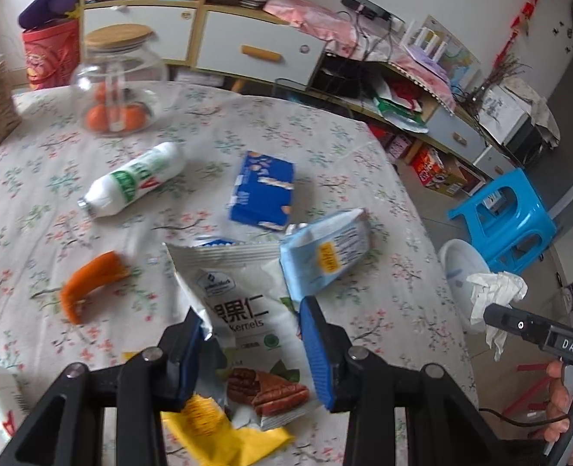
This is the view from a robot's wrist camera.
Is the floral tablecloth at pixel (26, 208) set back farther from the camera than the white nut-kernel packet at pixel (246, 311)?
(A) No (B) Yes
Answer:
B
The surface at (41, 319) nearer to the lens than the surface at (289, 67)?
(A) Yes (B) No
Answer:
A
In terms of distance from the camera, does the surface at (380, 39) exceed the surface at (88, 306)?
(A) No (B) Yes
Answer:
B
Which sits closer to the camera, the surface at (67, 170) or the surface at (165, 139), in this frame?
(A) the surface at (165, 139) (B) the surface at (67, 170)
Answer:
B
Compute the depth of the surface at (97, 159) in camera coordinates.
(A) 147 mm (B) 90 mm (C) 239 mm (D) 55 mm
Answer:
C
